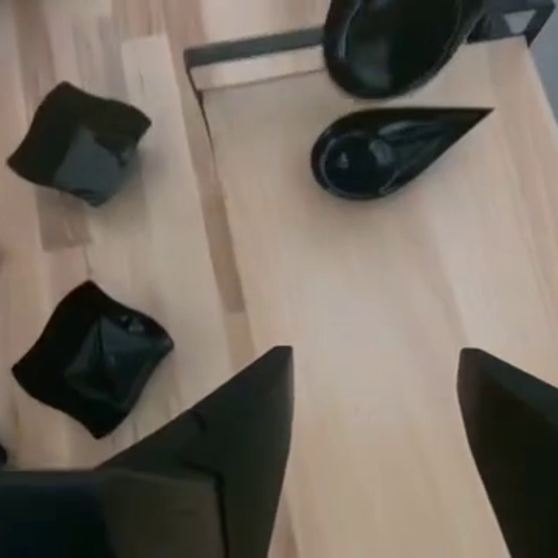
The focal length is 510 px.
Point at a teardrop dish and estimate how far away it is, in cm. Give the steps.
Position in the image: (386, 146)
Opposite edges: (398, 109), (402, 186)
Span in the image = √((402 − 398)² + (186 − 109)²) = 77 px
Actual span ≈ 4.1 cm
Distance = focal length × actual span ÷ span in the image = 510 × 4.1 ÷ 77 = 27.2 cm
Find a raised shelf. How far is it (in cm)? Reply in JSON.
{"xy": [422, 295], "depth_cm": 26.6}
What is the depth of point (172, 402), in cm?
38.8
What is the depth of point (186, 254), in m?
0.42
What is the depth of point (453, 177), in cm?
28.2
